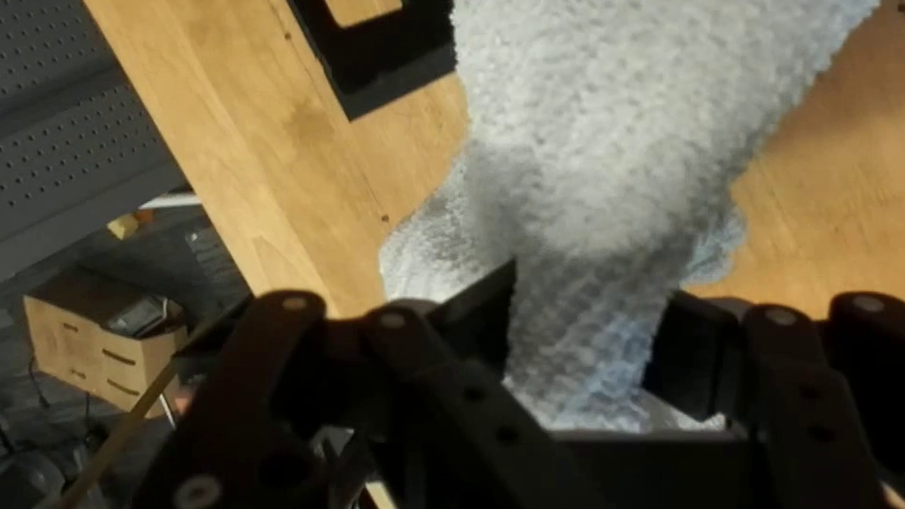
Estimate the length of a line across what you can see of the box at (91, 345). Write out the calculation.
Actual size ≈ 32.7 cm
Endpoints: (73, 385), (121, 283)
Apparent size = √((121 - 73)² + (385 - 283)²) = 113 px
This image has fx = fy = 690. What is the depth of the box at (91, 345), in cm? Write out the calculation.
Depth = focal length · actual size / apparent size = 690 · 32.7 / 113 = 199.7 cm
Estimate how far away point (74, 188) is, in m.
1.077
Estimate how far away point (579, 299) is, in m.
0.132
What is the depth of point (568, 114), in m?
0.137
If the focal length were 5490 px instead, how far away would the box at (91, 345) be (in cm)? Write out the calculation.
Depth = focal length · actual size / apparent size = 5490 · 32.7 / 113 = 1588.7 cm
